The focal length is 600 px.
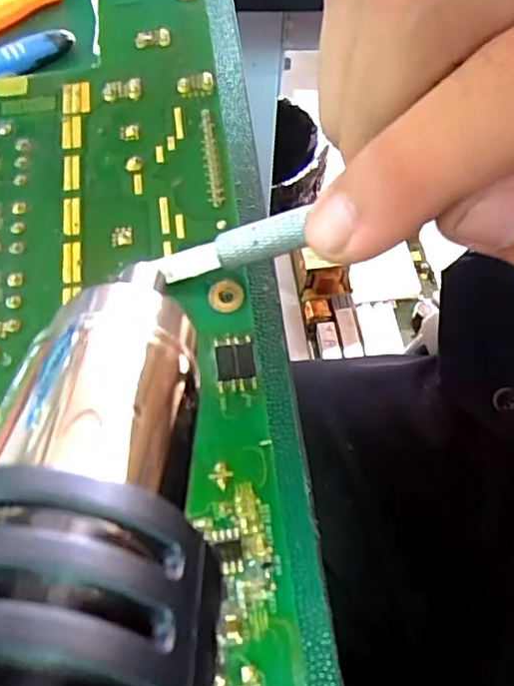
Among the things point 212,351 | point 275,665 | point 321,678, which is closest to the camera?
point 275,665

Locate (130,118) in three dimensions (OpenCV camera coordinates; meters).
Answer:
(-0.031, -0.056, 0.146)

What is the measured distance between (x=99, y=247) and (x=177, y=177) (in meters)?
0.025

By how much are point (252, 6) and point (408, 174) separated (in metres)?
0.287

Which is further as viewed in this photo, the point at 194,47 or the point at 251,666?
the point at 194,47

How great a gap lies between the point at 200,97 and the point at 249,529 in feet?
0.341

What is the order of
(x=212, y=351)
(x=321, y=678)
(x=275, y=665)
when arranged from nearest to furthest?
(x=275, y=665) < (x=212, y=351) < (x=321, y=678)

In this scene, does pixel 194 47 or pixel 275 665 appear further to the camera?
pixel 194 47

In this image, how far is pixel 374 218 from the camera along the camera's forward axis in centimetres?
9.9

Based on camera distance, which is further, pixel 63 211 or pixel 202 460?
pixel 63 211

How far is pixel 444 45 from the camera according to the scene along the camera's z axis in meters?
0.093

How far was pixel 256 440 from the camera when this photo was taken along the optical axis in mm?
116

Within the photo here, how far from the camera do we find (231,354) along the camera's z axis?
0.121 metres

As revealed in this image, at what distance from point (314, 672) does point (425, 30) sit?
0.137 meters

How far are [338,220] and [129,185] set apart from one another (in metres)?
0.059

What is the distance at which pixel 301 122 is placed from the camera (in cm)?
104.6

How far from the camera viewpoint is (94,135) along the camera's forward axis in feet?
0.475

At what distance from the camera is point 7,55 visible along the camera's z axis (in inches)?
9.49

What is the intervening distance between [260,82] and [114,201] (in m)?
0.309

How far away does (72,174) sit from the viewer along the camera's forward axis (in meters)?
0.140

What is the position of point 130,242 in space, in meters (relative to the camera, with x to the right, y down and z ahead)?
(-0.028, -0.023, 0.132)

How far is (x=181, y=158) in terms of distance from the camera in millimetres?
141

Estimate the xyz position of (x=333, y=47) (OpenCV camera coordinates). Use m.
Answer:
(0.014, -0.056, 0.108)
